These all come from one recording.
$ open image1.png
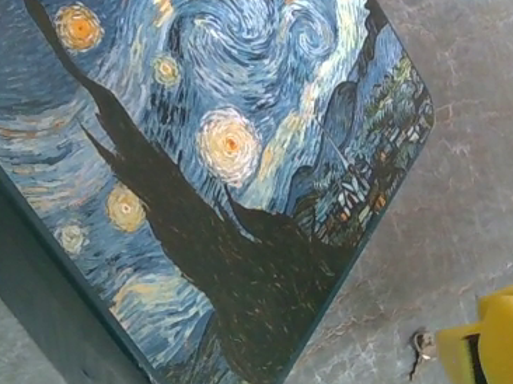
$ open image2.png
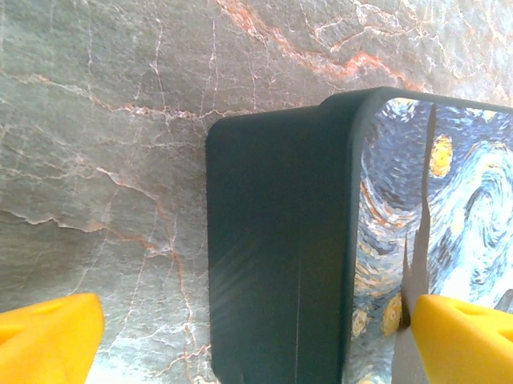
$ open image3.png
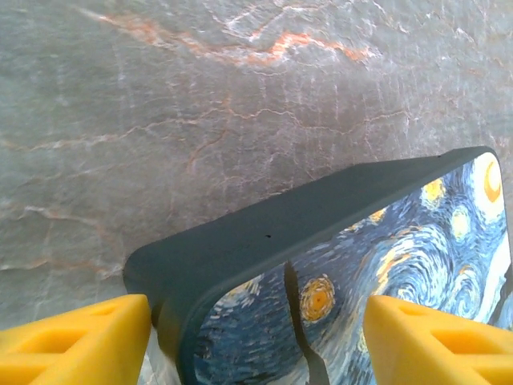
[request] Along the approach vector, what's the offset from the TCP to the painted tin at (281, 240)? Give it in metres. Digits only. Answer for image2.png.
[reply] 0.008
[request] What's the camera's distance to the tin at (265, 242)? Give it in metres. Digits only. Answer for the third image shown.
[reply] 0.097
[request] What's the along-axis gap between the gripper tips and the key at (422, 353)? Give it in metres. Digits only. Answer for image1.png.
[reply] 0.155
